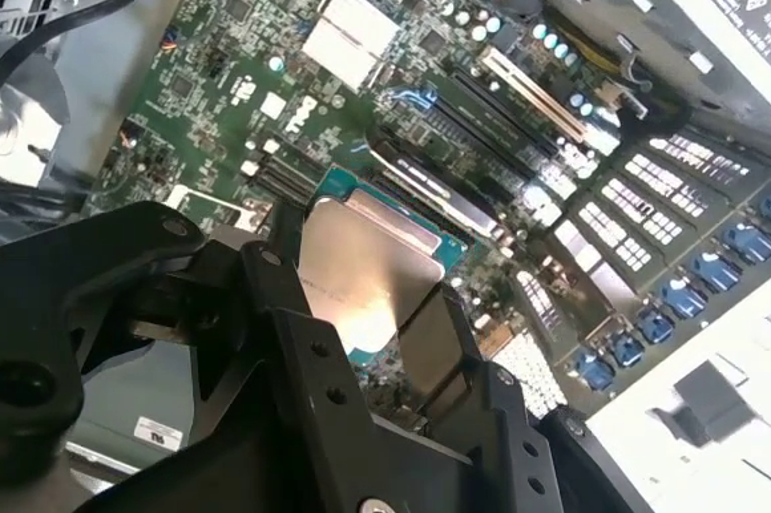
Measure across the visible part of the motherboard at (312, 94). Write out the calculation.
Physical size ≈ 29.3 cm
Edge pixels: (155, 45), (584, 179)
Size in pixels = √((584 - 155)² + (179 - 45)²) = 449 px
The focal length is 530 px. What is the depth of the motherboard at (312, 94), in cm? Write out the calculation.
Distance from the camera = focal length · physical size / size in pixels = 530 · 29.3 / 449 = 34.6 cm
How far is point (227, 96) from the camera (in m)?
0.336
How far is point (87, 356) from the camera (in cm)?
8.9
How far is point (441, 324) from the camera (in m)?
0.141
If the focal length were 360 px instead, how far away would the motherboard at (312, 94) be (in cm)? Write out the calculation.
Distance from the camera = focal length · physical size / size in pixels = 360 · 29.3 / 449 = 23.5 cm
